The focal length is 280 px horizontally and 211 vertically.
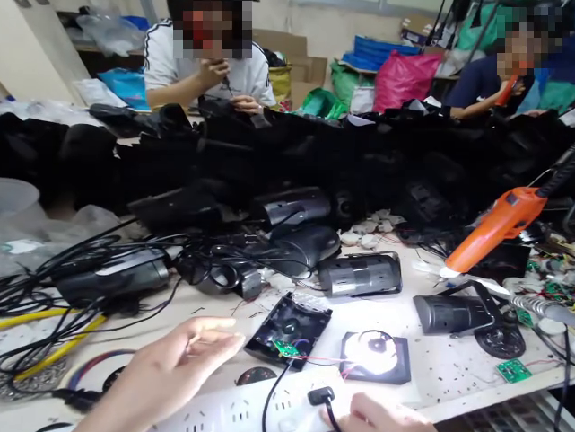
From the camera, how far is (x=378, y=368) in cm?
27.3

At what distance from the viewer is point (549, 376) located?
284 mm

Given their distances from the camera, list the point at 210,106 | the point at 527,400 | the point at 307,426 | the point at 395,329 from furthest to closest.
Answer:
1. the point at 210,106
2. the point at 527,400
3. the point at 395,329
4. the point at 307,426

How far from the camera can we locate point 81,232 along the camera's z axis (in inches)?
17.43

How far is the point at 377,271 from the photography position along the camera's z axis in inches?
15.01

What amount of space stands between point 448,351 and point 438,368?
1.45 inches

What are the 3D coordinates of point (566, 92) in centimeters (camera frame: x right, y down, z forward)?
(221.0, -130.3, 218.4)

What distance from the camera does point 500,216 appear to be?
0.273 metres

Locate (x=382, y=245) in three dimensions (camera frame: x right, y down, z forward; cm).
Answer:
(18.4, 7.4, 52.4)

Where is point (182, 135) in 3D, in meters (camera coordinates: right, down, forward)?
(-0.222, -0.226, 0.730)

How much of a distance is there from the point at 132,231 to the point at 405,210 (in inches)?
19.47

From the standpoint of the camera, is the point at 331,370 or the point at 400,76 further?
the point at 400,76

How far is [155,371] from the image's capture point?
0.709 ft

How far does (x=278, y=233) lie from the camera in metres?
0.426

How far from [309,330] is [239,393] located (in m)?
0.123

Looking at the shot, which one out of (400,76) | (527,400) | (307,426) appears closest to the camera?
(307,426)

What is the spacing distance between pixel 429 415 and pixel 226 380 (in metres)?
0.241

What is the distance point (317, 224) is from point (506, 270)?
1.143ft

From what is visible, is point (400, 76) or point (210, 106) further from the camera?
point (400, 76)

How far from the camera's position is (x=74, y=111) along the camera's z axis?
91.3 centimetres

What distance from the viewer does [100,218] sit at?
1.595 ft

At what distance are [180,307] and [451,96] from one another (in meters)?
1.682

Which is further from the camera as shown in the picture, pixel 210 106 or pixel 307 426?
pixel 210 106
